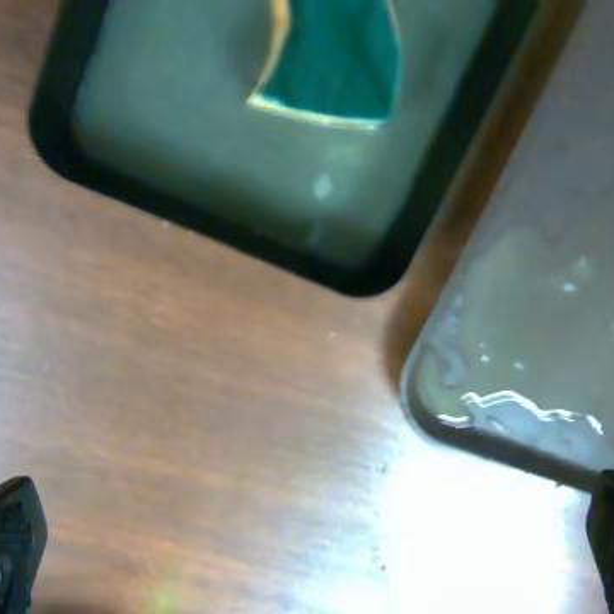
The camera sees the sponge at a depth of 25.1 cm.
The forward offset of the tray seen at column 321, row 196 from the gripper's fingertips along the tool axis is 22.3 cm.
Getting the TCP in line with the sponge takes 0.6 cm right and 5.7 cm up.
